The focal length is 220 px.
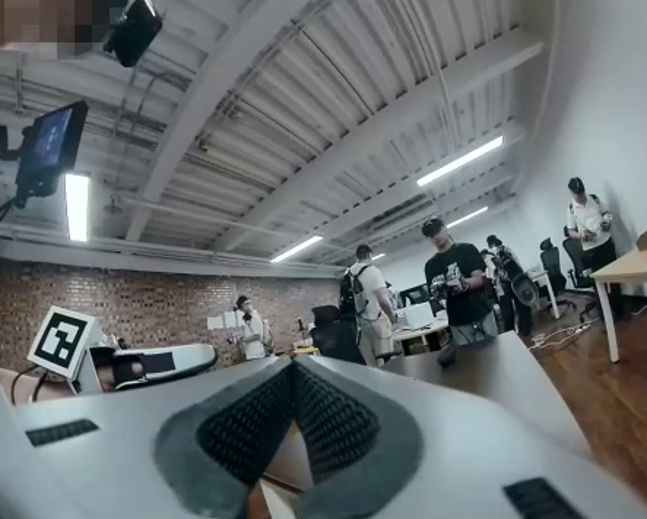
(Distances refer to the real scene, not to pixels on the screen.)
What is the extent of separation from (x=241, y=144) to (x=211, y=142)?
323 millimetres

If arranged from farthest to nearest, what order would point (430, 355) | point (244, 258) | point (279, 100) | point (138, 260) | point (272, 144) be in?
point (244, 258), point (138, 260), point (272, 144), point (279, 100), point (430, 355)

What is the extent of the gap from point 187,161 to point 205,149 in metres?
0.294

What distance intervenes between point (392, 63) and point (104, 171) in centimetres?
314.3

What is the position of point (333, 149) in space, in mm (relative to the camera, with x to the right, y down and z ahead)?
(142, -1265, 2400)

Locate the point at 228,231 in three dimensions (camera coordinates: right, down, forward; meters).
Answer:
(-1.646, -0.482, 3.584)

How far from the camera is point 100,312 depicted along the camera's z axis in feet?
7.018

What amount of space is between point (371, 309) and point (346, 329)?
37.5cm

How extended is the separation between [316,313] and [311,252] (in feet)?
11.235

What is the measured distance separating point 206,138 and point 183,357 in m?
2.278

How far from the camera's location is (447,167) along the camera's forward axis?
240.5 centimetres

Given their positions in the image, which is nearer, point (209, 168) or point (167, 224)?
point (209, 168)

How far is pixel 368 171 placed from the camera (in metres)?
3.147

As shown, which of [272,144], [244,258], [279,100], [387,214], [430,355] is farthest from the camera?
[387,214]

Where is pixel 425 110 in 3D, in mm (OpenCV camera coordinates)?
(1040, -1426, 1842)

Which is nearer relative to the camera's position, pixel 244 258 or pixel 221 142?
pixel 221 142

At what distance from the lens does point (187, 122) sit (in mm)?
1257

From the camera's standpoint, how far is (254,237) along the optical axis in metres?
4.187

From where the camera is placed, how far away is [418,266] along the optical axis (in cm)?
572.7

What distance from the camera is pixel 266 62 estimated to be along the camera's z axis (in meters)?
1.312

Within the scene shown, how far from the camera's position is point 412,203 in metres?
4.425

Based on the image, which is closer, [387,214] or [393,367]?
[393,367]

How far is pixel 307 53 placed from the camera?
1351 millimetres
